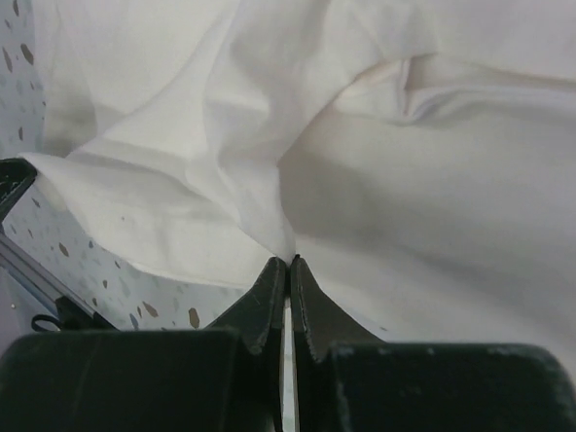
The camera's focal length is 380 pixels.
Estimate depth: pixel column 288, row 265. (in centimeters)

13.4 cm

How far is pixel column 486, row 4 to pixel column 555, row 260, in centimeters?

8.9 cm

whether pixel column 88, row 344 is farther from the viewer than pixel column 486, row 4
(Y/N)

N

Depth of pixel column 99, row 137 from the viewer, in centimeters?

23.7 cm

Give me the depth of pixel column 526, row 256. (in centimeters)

13.8 cm

